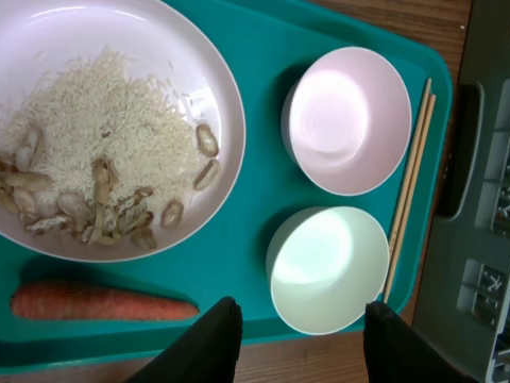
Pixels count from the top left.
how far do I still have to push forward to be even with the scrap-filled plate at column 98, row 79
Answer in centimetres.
approximately 17.3 cm
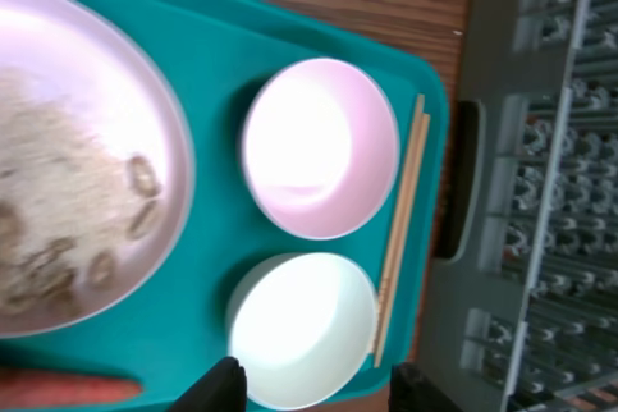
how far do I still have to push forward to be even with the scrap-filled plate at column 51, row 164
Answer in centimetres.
approximately 15.5 cm
